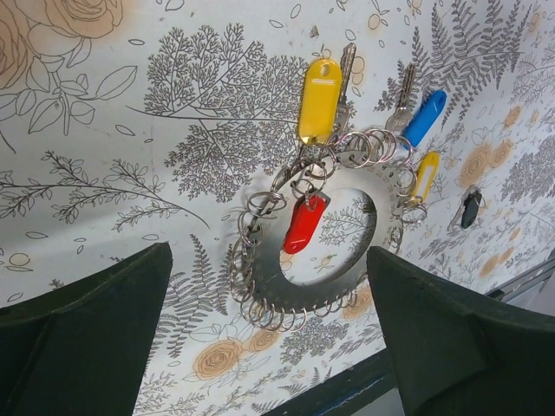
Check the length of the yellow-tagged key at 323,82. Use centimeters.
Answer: 4.6 cm.
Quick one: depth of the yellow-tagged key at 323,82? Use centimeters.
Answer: 18.8 cm.
